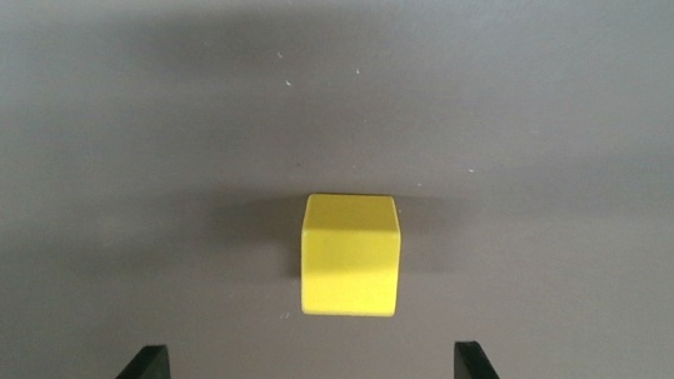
fingers -> the block: lateral, vertical, depth? (Unit: inches) Round it.
Answer: 1 in right, 0 in up and 4 in forward
